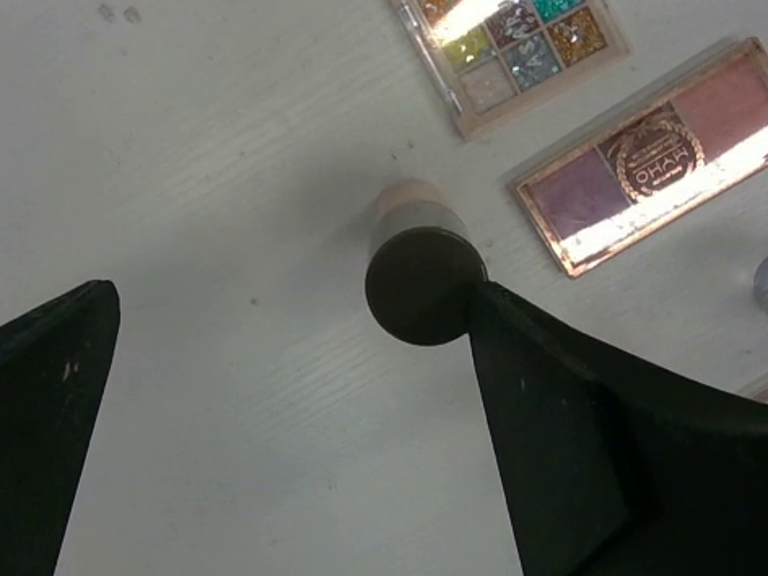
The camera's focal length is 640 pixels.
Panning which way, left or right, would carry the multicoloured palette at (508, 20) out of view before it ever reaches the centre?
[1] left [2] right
1
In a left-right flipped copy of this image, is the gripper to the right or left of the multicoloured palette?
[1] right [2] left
1
